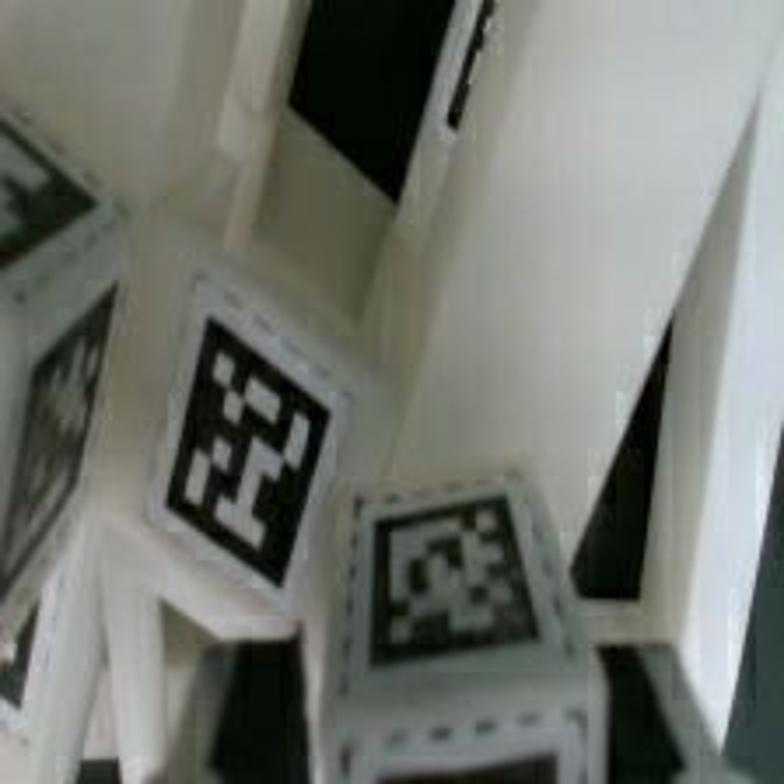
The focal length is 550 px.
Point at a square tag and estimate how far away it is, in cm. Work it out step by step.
Pixel: (253, 435)
Edges: (169, 430), (333, 469)
Apparent span = sqrt((333 - 169)^2 + (469 - 430)^2) = 169 px
Physical span: about 2.5 cm
Distance = focal length * physical span / apparent span = 550 * 2.5 / 169 = 8.1 cm
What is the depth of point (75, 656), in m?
0.099
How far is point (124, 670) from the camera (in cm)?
10.6
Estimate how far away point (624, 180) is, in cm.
7.7
